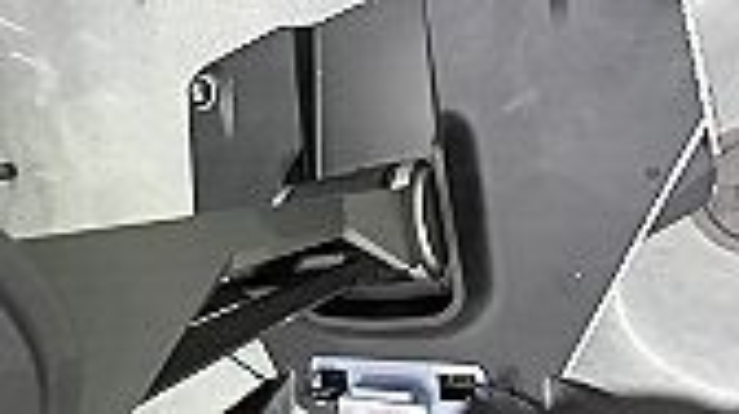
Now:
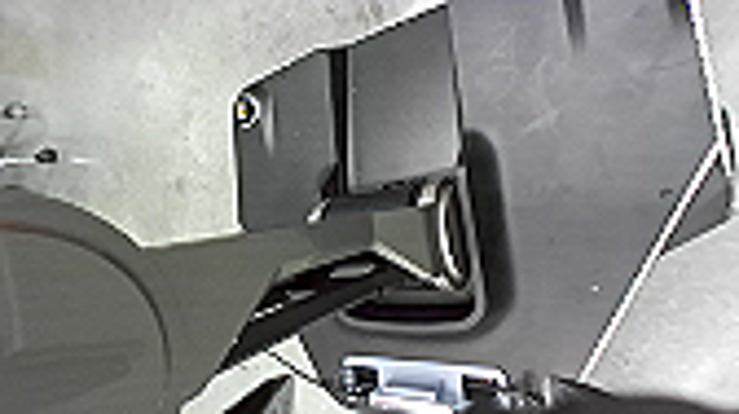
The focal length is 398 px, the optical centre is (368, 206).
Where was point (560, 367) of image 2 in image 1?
[544, 363]
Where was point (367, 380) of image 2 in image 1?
[334, 383]
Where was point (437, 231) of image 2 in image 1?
[413, 216]
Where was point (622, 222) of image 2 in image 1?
[607, 204]
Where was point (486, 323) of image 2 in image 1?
[464, 317]
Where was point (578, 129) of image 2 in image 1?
[560, 107]
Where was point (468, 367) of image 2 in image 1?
[445, 365]
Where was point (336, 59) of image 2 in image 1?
[301, 37]
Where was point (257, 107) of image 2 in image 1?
[214, 89]
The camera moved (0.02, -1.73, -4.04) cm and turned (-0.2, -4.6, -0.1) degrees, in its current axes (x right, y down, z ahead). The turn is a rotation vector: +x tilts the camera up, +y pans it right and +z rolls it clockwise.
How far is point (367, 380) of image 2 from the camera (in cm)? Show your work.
Match in image 1: (334, 383)
Lens distortion: small
With the camera's turn undone = (334, 383) rotated by (0.2, 4.6, 0.1) degrees = (366, 381)
Disparity in x = 366 - 367 = -1 px, too small to triangulate
Depth ≈ 54.2 cm
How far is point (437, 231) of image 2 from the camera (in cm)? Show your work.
Match in image 1: (413, 216)
Lens distortion: small
With the camera's turn undone = (413, 216) rotated by (0.2, 4.6, 0.1) degrees = (446, 215)
Disparity in y = 215 - 231 = -16 px
Pixels from centre = 215 - 206 = 9 px
Depth = (focal length * move down - pixels from centre * move ahead) / disparity = (398 * (-1.73) - 9 * (-4.04)) / (-16) = (-688.54 - (-36.36)) / (-16) = -652.18 / (-16) = 40.8 cm
